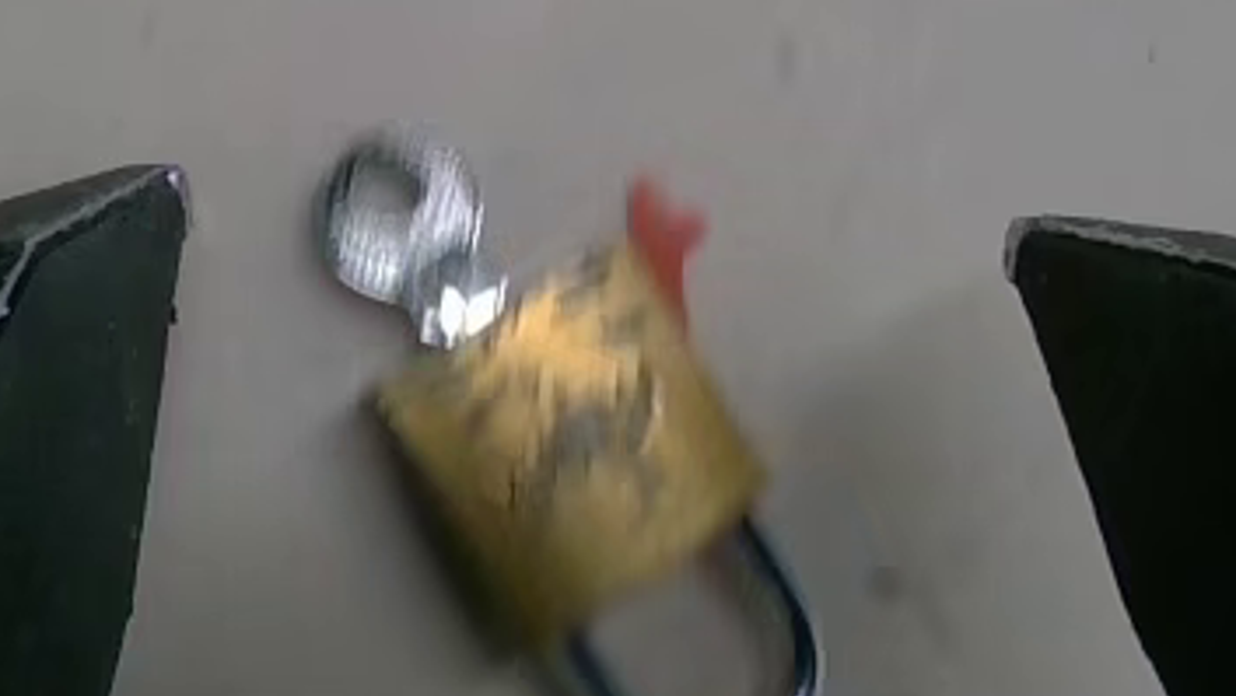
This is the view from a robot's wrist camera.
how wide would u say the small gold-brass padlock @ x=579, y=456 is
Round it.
0.02 m
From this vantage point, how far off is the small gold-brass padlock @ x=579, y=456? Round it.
0.10 m
